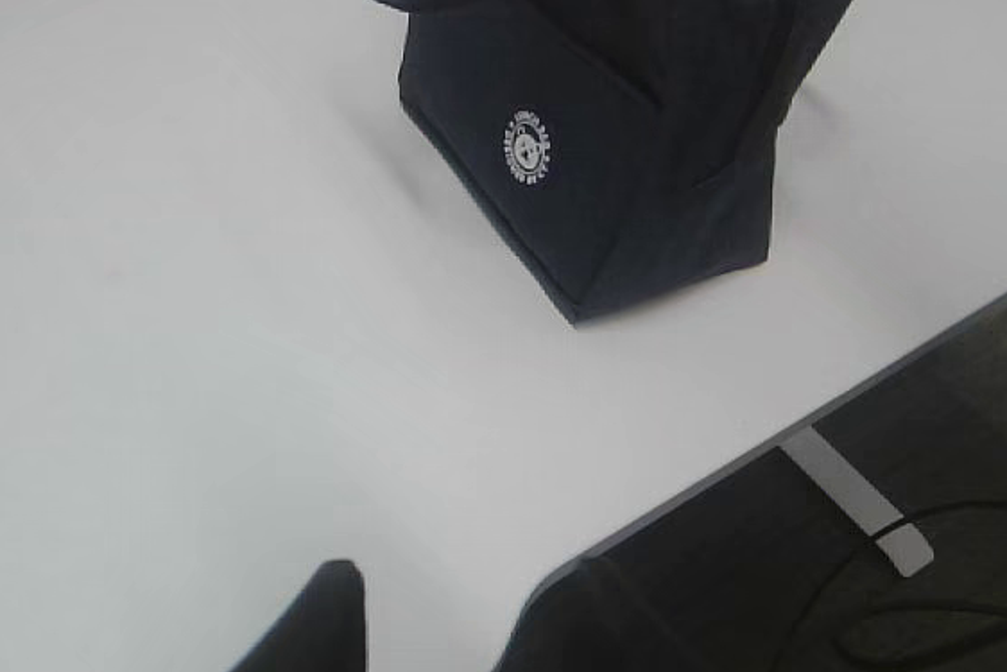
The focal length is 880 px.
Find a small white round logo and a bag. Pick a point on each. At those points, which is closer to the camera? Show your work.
Small white round logo: pixel (525, 137), depth ≈ 44.9 cm
Bag: pixel (604, 119), depth ≈ 40.0 cm
Depths: 40.0 < 44.9
Closer: bag
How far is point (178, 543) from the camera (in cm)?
38.7
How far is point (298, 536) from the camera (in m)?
0.388
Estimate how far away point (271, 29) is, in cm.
61.1
